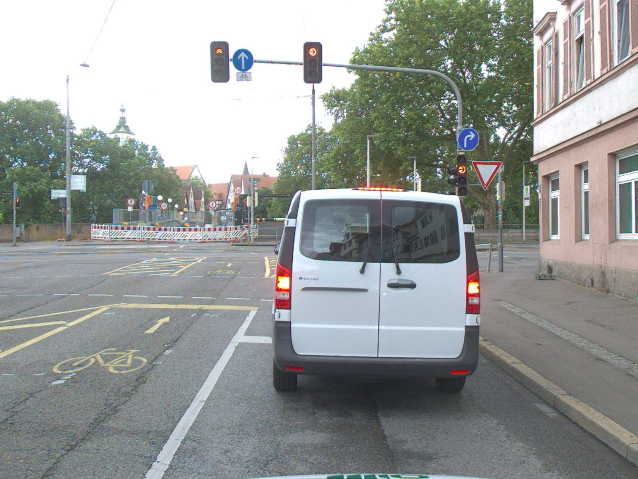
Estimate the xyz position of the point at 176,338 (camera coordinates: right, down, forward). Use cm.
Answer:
(-195, 130, 895)

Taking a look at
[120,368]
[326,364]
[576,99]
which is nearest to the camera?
[326,364]

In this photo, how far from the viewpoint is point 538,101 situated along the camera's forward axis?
1913 cm

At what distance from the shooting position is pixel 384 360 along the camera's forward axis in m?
5.41

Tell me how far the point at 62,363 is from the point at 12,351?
100 centimetres

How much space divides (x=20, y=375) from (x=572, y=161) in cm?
1384

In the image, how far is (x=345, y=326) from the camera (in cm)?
545

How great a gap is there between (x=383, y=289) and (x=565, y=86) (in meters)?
13.2

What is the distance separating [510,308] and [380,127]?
31.8 metres

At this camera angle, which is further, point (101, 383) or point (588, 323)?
point (588, 323)

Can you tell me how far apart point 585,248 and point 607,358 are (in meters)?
8.52

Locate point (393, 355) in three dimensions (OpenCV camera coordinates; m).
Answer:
(0.63, 0.94, 5.45)

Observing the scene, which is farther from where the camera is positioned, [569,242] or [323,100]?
[323,100]

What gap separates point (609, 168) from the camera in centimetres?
1386

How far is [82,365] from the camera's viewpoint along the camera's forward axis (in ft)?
23.9

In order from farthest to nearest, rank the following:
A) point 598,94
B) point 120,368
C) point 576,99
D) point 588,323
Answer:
point 576,99 → point 598,94 → point 588,323 → point 120,368

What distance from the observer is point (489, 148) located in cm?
4890

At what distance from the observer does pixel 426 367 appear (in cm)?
535

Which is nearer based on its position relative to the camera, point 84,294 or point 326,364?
point 326,364

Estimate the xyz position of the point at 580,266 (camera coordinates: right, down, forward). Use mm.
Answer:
(6458, 640, 15661)

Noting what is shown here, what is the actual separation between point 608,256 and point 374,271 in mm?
10388

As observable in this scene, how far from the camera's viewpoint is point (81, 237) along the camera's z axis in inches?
1902

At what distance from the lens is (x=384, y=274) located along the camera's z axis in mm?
5414
